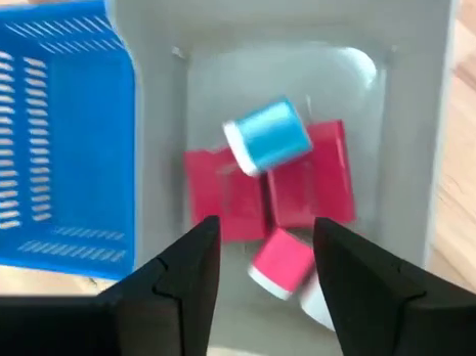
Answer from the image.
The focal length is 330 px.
**Is the gripper going to be short of the blue roll even after moving 0.039m in the direction it points?**
yes

**How far forward until the jaws are level with the grey tray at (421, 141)? No need to be exact.**
That'd be 0.03m.

**Left or right of the gripper: the grey tray?**
The grey tray? right.

**In the wrist-mounted camera's picture, how far above or below the tool's aim does the grey tray appear? No need to be exact.**
Approximately 0.02m up.

**camera view, up or down, to get the fingers pointed at the blue roll**
Needs to go up.

